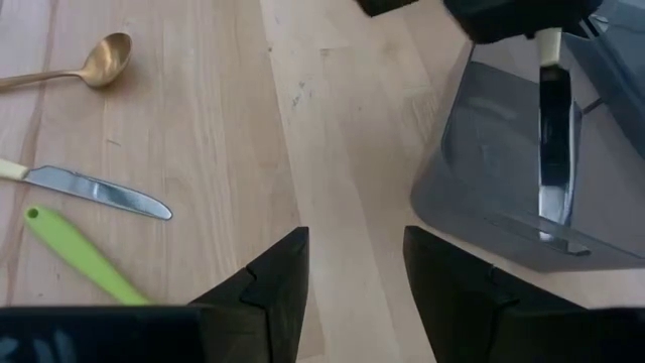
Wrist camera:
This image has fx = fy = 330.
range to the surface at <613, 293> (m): 0.223
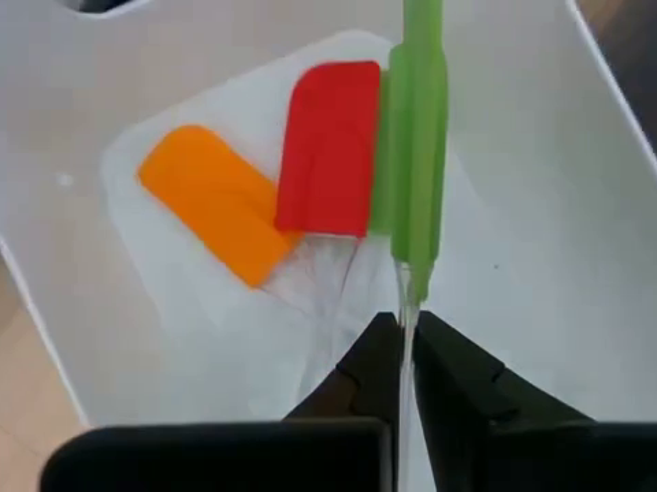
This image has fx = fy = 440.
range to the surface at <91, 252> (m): 0.163
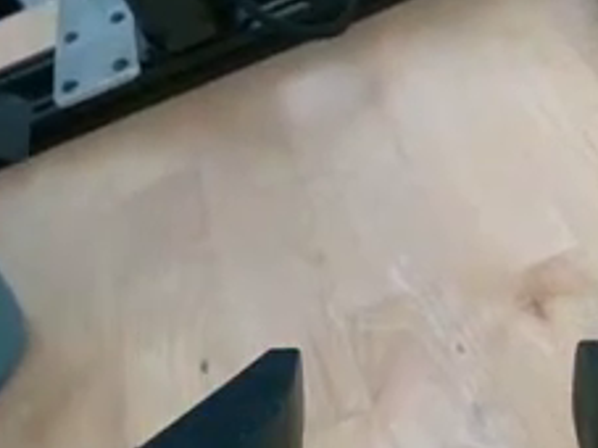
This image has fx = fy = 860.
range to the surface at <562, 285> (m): 0.310
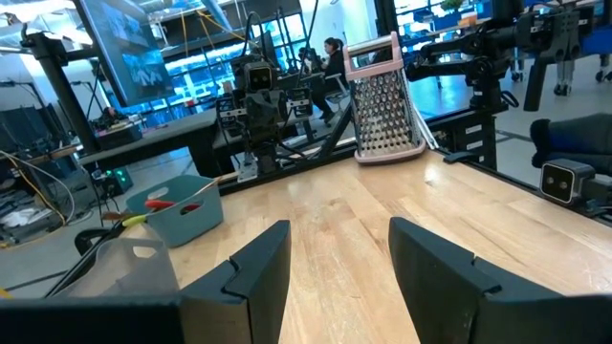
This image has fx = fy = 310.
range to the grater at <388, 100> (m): 0.649
